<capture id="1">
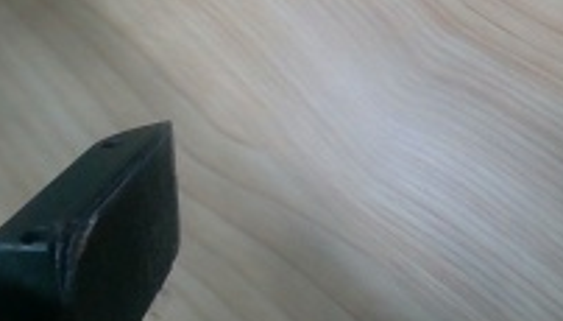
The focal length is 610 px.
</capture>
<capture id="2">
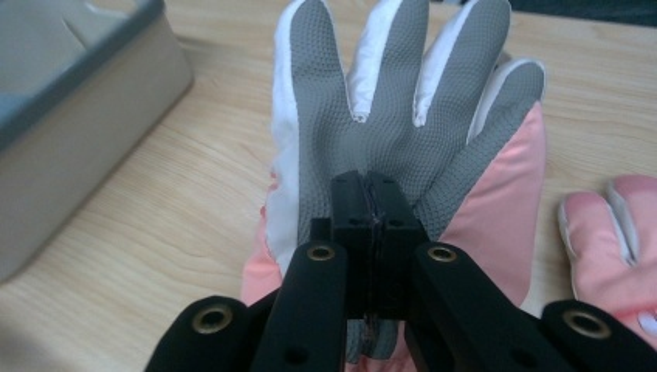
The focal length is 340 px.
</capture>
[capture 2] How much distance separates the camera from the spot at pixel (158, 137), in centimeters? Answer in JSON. {"answer_cm": 30.5}
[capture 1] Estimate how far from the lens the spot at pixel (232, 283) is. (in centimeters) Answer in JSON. {"answer_cm": 14.5}
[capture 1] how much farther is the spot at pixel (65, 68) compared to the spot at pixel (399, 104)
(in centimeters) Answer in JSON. {"answer_cm": 3.0}
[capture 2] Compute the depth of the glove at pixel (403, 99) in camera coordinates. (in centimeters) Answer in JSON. {"answer_cm": 11.2}
